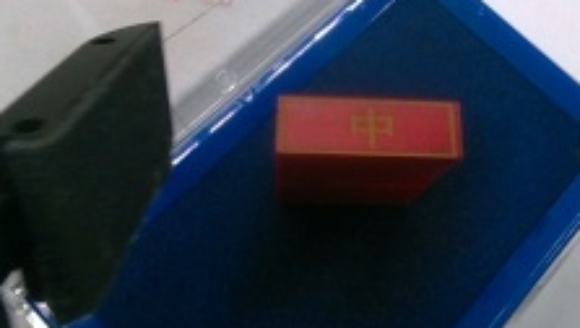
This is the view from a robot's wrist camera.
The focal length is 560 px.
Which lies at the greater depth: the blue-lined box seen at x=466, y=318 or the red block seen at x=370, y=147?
The blue-lined box.
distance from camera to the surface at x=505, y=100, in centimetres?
Approx. 14.3 centimetres.
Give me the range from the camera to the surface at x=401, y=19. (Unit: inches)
Approx. 5.9 inches.
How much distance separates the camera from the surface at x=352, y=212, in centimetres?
Approx. 13.5 centimetres.
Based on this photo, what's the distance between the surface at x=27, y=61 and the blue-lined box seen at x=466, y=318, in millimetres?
Approx. 133 millimetres.
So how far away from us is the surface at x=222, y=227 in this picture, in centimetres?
Approx. 13.4 centimetres.
